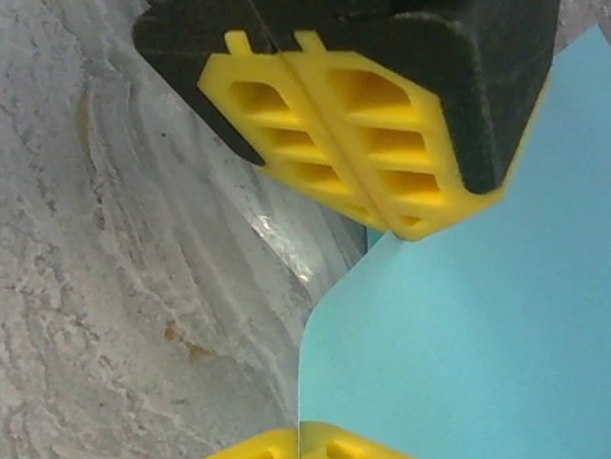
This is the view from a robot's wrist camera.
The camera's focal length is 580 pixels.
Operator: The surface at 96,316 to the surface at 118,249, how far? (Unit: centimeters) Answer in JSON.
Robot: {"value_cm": 1.7}
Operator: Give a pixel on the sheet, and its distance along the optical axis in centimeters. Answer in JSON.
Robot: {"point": [470, 340], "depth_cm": 15.1}
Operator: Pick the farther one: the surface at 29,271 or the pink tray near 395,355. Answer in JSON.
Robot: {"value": null}
